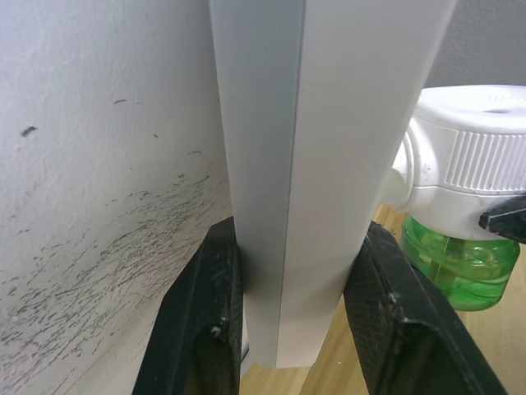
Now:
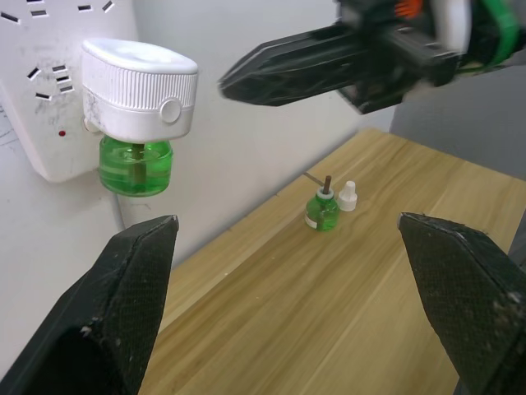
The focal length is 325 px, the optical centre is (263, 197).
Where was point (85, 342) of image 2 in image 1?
on the gripper
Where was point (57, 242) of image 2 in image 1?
out of view
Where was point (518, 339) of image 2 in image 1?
on the gripper
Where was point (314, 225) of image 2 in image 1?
hidden
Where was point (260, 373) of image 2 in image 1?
out of view
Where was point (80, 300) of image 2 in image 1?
on the gripper
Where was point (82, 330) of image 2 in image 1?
on the gripper
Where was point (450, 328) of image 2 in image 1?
on the gripper
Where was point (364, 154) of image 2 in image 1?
hidden
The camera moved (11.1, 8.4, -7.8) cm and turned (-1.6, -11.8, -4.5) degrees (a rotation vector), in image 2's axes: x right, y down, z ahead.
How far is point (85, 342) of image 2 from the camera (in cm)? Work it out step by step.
In image 1: it moves with the camera, so can't triangulate
Estimated depth ≈ 5.5 cm
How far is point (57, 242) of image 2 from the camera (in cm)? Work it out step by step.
In image 1: out of view, so can't triangulate
Estimated depth ≈ 24.9 cm
